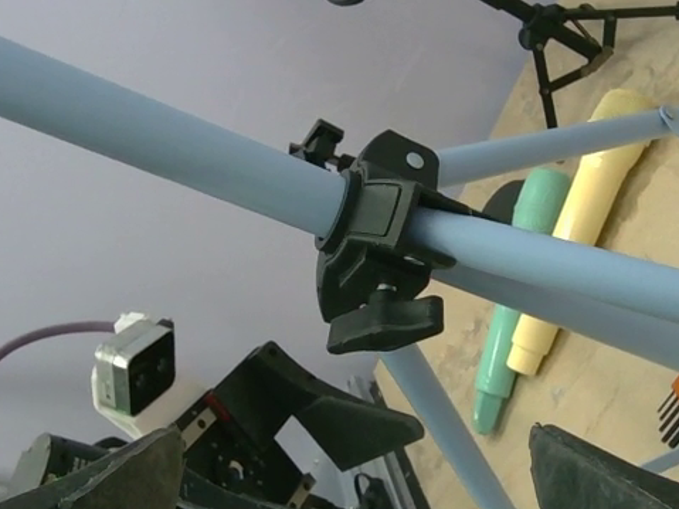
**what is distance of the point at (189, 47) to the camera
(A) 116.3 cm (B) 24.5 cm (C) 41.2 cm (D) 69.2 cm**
D

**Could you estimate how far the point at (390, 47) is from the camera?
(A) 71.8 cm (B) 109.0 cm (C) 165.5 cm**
A

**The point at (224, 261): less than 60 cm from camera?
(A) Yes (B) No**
B

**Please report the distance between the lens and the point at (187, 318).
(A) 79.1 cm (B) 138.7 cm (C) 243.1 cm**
A

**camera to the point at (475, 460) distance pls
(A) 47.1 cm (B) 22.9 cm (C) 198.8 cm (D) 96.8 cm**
B

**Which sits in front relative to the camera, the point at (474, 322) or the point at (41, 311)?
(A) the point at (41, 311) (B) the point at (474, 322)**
B

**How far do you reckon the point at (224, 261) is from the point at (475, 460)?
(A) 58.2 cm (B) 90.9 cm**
A

